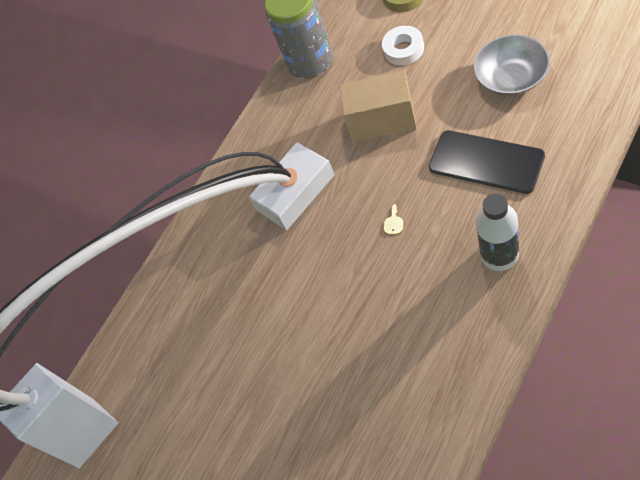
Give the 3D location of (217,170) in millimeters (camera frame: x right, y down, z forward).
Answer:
(-161, -109, 1290)

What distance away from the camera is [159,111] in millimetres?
2631

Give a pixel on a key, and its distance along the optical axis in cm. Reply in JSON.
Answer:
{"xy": [393, 223], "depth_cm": 116.9}

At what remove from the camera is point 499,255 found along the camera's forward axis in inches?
41.77

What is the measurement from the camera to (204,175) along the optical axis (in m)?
1.29

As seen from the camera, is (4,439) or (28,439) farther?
(4,439)

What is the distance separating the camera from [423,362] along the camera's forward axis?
1.07 metres

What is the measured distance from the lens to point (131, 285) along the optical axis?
1.23m

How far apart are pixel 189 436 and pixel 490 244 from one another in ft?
1.54

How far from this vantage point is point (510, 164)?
1164 millimetres

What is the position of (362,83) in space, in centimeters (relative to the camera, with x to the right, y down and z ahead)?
(6.3, -23.1, 121.3)

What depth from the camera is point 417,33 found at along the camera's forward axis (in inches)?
51.23

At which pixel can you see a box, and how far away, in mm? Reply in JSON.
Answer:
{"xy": [377, 106], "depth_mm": 1187}

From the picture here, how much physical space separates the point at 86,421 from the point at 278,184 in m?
0.42

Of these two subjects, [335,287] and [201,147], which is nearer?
[335,287]

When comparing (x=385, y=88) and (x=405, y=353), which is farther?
(x=385, y=88)

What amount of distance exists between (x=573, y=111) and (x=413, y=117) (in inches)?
9.06

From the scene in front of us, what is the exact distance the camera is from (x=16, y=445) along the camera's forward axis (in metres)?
2.19

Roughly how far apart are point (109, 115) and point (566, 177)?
187.0 centimetres
